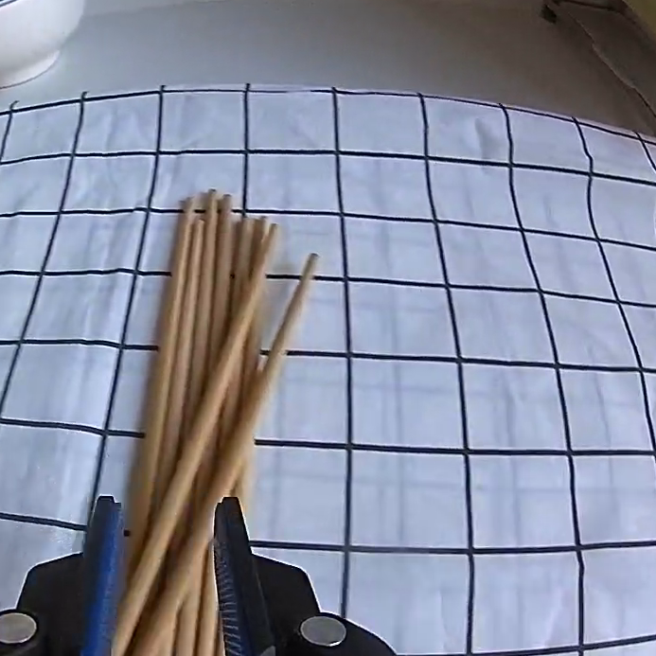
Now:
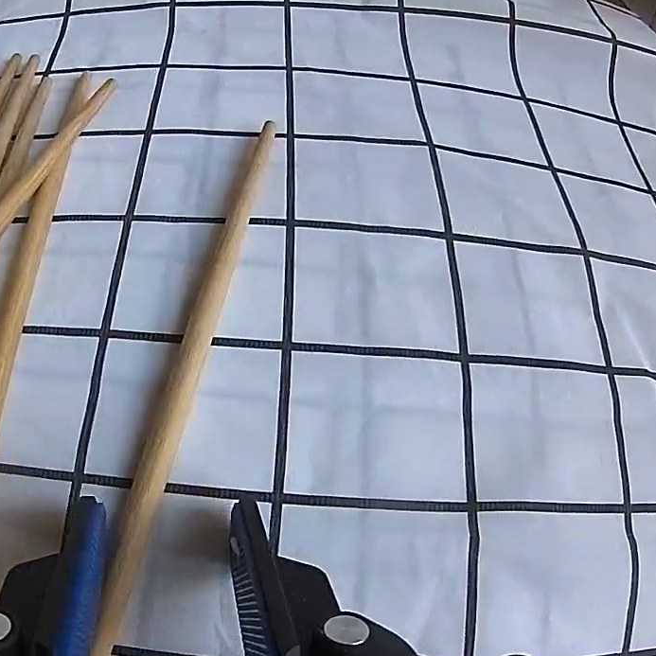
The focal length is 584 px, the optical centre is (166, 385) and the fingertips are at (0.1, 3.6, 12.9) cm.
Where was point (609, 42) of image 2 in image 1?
out of view
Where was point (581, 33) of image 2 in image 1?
[636, 180]
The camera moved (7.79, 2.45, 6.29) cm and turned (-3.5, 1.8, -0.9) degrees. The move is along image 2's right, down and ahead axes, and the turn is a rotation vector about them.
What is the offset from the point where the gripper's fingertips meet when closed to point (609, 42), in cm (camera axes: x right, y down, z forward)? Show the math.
In image 1: out of view, so can't triangulate
Depth: about 15.5 cm
Right of the camera: about 18.2 cm
Down from the camera: about -14.1 cm
From the fingertips = (right, down, depth) - fingertips = (18.2, -14.1, 15.5) - (0.1, 3.6, 12.9) = (18.1, -17.7, 2.6) cm
Between the fingers? no
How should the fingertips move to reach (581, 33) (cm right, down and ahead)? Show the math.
In image 1: (636, 180)
Lens distortion: too large to triangulate
Depth: about 15.9 cm
Right of the camera: about 16.9 cm
Down from the camera: about -14.3 cm
From the fingertips = (right, down, depth) - fingertips = (16.9, -14.3, 15.9) - (0.1, 3.6, 12.9) = (16.8, -17.9, 3.0) cm
Between the fingers? no
